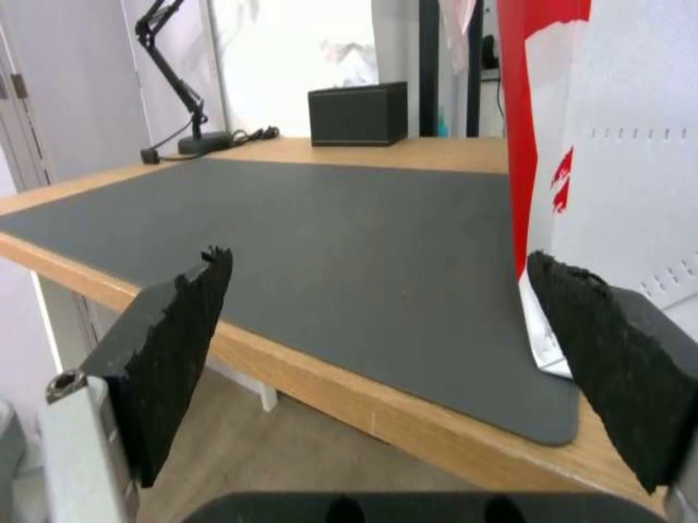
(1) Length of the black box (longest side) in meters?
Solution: 0.225m.
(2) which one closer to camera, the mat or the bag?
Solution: The bag, by the look of it.
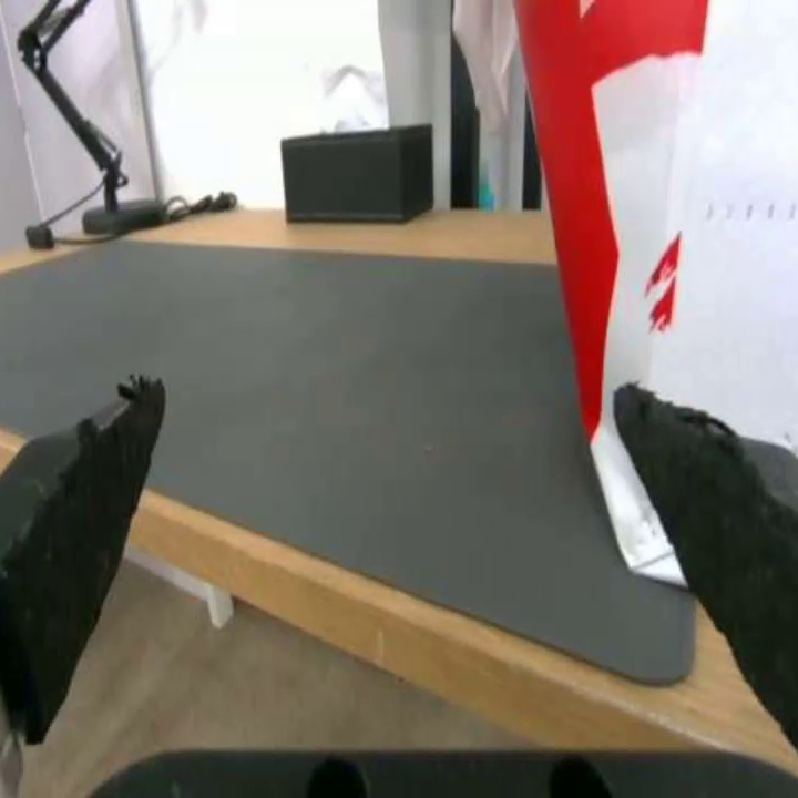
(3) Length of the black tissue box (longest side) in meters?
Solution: 0.227m.
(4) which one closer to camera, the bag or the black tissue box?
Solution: The bag, by the look of it.
